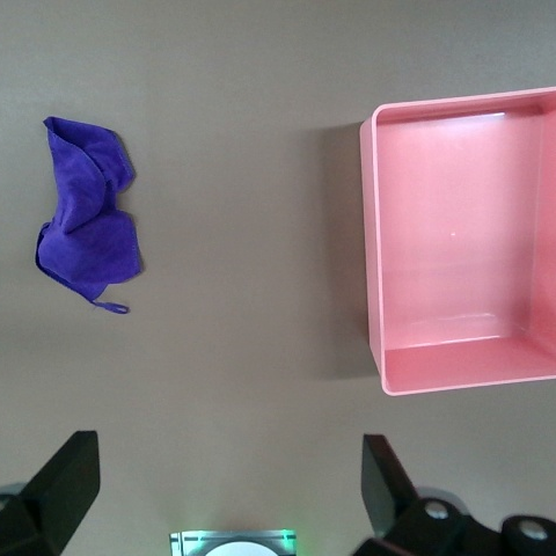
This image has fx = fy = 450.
How much reach is still needed along the approach axis to get level with the purple fabric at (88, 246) (millimetres)? 356mm ahead.
To aim the TCP right at the purple fabric, is that up or down in the image? Shift up.
Relative to my fingertips, how far to the side is the purple fabric (millimetres)? It's 186mm to the left.
